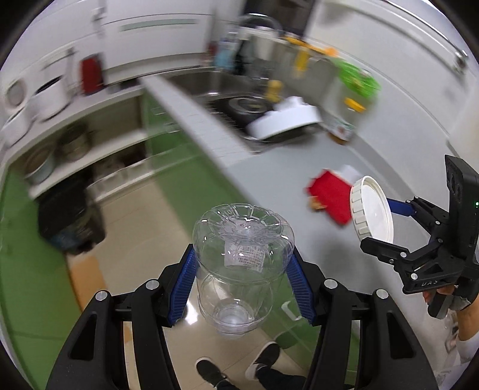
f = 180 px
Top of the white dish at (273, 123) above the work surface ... 0.115 metres
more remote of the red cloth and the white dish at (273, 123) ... the white dish
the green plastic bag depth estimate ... 0.406 metres
